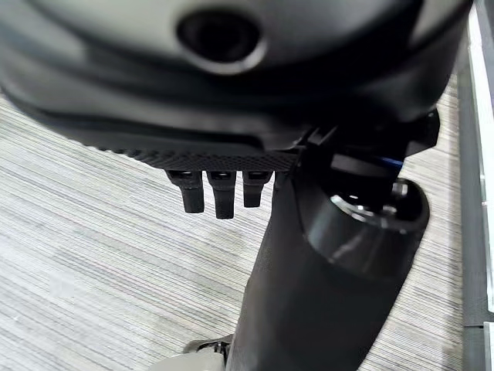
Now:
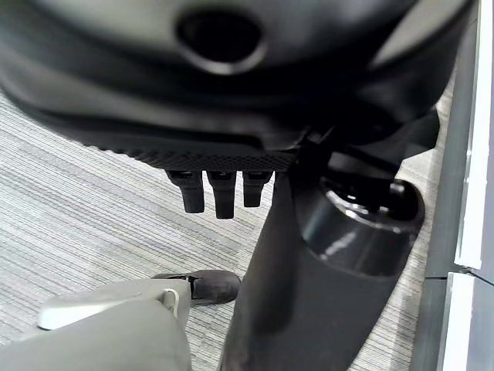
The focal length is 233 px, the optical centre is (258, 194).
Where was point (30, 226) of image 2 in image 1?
[81, 300]
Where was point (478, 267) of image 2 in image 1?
out of view
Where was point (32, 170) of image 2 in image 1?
[83, 248]
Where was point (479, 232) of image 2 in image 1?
out of view
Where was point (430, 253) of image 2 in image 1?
[464, 299]
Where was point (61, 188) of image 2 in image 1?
[107, 263]
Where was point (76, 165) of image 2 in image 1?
[120, 240]
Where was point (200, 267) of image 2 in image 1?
[231, 331]
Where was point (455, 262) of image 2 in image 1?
[489, 309]
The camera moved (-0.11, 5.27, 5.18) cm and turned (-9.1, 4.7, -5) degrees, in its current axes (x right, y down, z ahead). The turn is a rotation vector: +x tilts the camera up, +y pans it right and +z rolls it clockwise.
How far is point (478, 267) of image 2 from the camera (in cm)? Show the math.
In image 1: out of view, so can't triangulate
Depth: about 47.3 cm
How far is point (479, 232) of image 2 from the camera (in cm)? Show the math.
In image 1: out of view, so can't triangulate
Depth: about 50.1 cm
